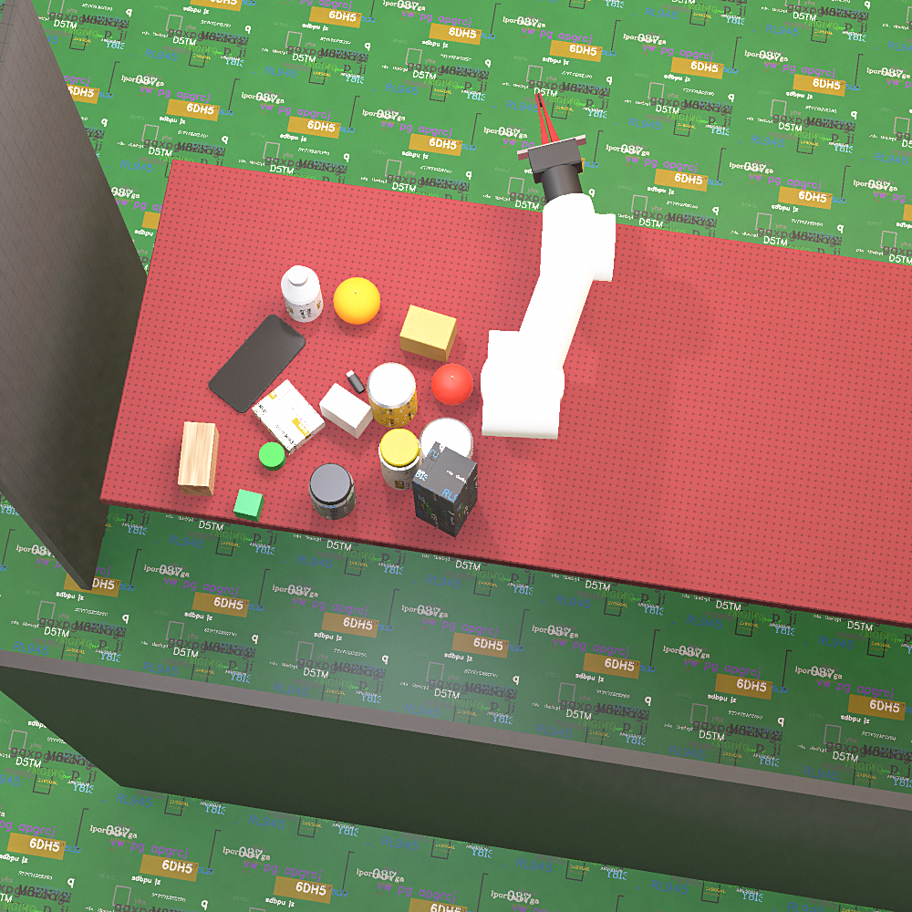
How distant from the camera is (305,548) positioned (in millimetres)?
4051

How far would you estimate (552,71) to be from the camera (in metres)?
4.317

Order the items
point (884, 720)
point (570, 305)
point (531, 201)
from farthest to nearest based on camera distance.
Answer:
point (531, 201) → point (884, 720) → point (570, 305)

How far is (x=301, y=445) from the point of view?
3.360m

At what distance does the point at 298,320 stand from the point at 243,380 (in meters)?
0.132

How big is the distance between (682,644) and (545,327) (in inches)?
41.55

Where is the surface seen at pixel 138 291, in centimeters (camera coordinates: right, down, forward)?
(-59.9, -31.0, 404.4)

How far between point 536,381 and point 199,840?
1.300m

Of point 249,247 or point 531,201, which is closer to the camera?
point 249,247

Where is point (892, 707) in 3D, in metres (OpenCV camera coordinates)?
(0.803, 0.463, 3.954)

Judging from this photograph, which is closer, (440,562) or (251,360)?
(251,360)

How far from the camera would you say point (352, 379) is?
3.379m

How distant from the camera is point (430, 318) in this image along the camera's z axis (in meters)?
3.347

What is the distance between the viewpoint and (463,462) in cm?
313.3

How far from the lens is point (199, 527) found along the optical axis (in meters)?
4.065

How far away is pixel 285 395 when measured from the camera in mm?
3358

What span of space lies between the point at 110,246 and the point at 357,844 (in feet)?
3.811
